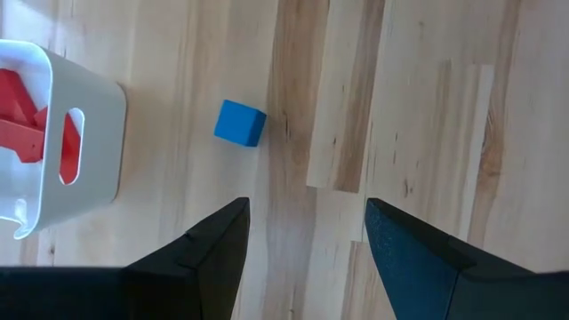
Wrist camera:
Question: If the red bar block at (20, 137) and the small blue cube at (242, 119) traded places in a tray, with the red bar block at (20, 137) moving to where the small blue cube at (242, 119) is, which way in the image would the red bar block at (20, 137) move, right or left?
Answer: right

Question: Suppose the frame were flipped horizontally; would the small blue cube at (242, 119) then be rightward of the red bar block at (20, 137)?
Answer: no

